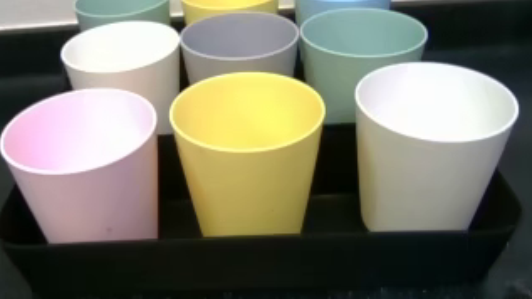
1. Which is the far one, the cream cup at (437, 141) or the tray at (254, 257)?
tray
